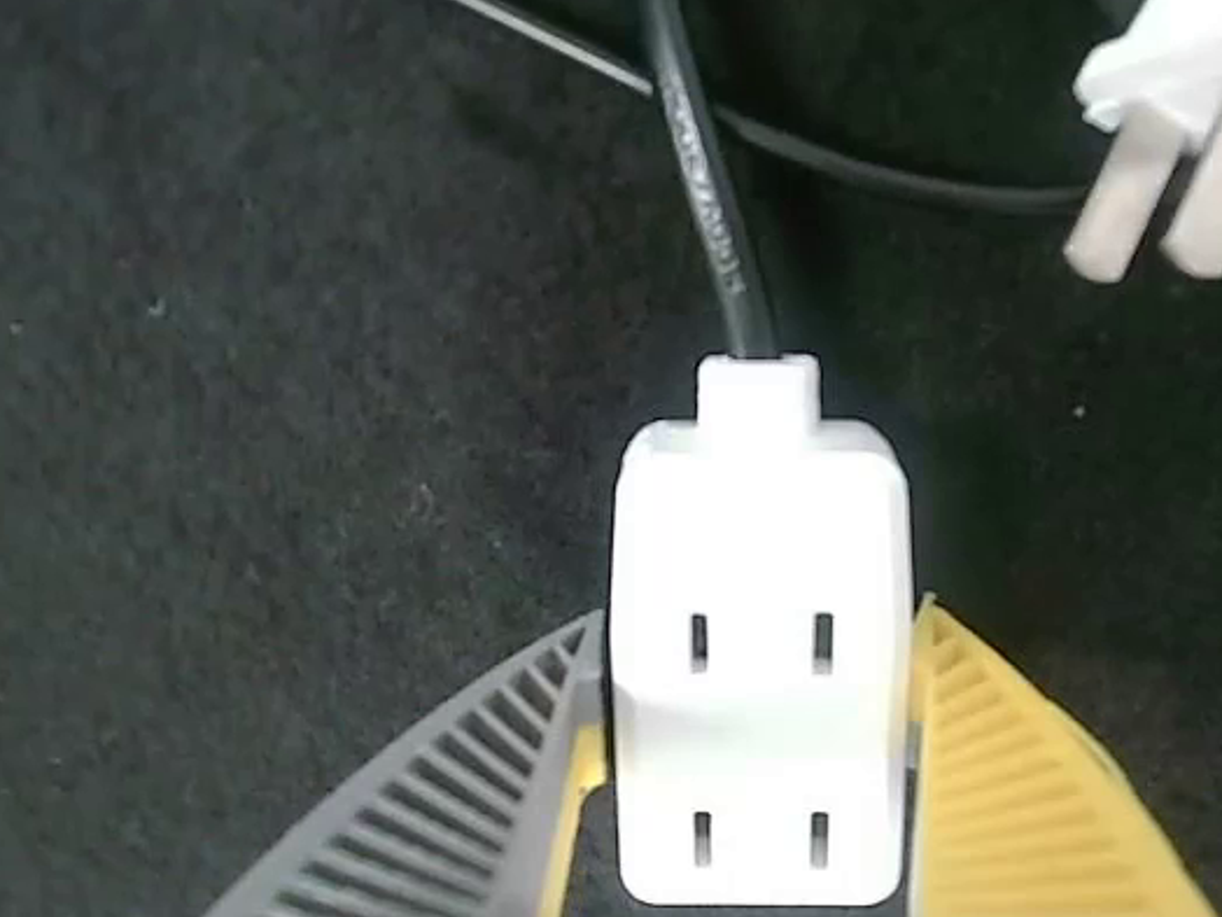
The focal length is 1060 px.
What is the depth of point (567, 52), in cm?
11.1
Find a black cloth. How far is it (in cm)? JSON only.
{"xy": [339, 288], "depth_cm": 12.4}
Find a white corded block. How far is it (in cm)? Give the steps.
Pixel: (763, 514)
Endpoints: (760, 362), (760, 904)
Size in the image = 904 - 362 = 542 px
True size ≈ 5.6 cm
Depth = focal length * true size / size in the image = 1060 * 5.6 / 542 = 11.0 cm
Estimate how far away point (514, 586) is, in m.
0.130
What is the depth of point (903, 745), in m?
0.103
